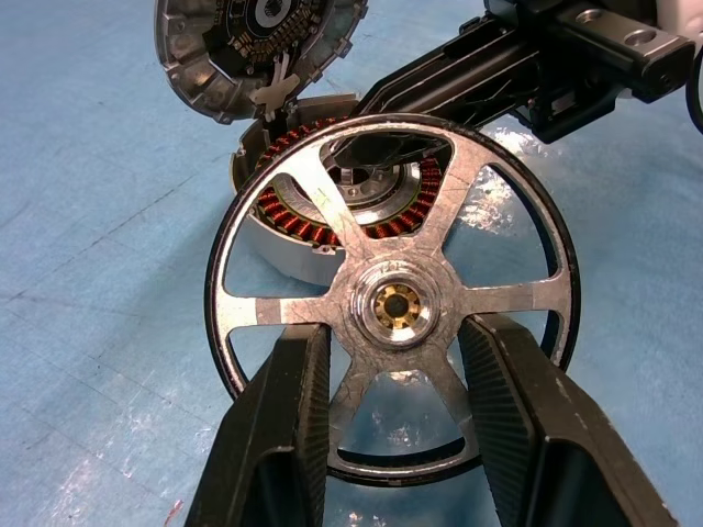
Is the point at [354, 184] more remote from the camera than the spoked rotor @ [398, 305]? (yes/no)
Yes
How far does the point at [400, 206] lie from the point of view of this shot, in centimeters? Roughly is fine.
I'd say 15 centimeters.
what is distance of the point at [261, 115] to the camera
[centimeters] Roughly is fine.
Its depth is about 17 centimeters.
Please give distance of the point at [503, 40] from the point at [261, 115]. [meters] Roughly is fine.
About 0.09 meters.
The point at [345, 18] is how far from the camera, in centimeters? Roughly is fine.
Maybe 16 centimeters.
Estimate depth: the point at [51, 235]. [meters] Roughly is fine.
Somewhere near 0.19 meters.
